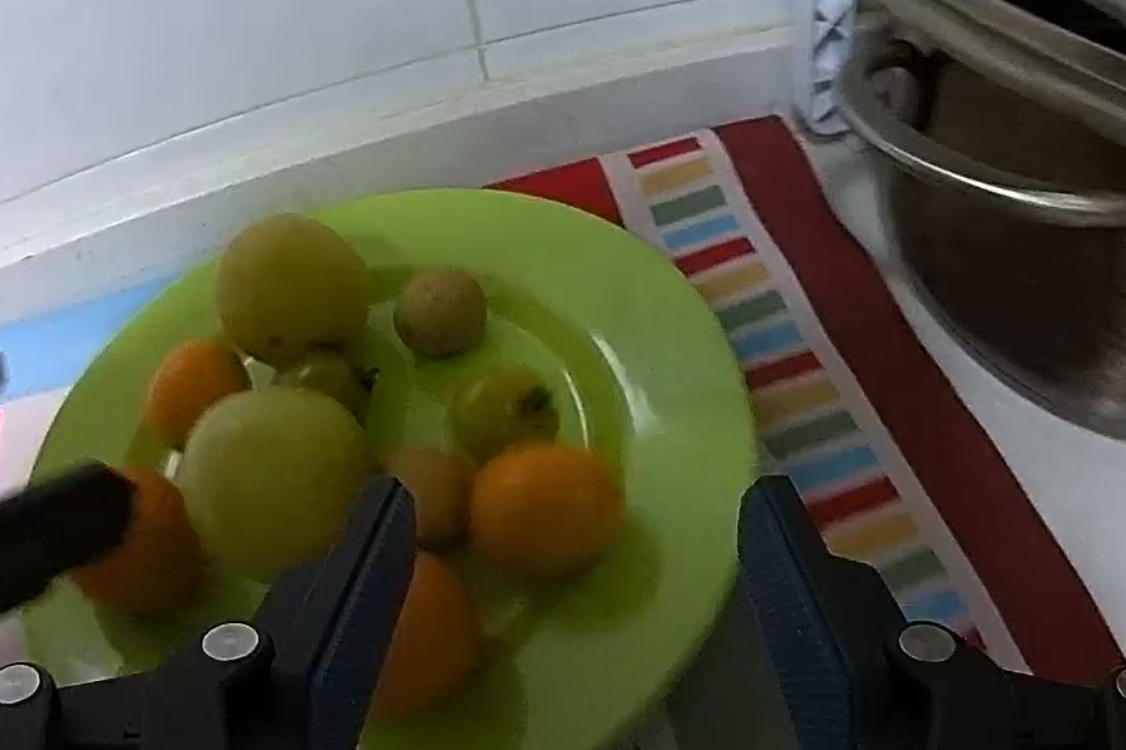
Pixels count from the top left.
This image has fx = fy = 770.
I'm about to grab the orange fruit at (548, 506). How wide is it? 0.036 m
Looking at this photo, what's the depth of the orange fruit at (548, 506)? 0.166 m
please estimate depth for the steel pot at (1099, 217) 0.128 m
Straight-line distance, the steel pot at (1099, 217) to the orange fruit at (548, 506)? 0.132 m
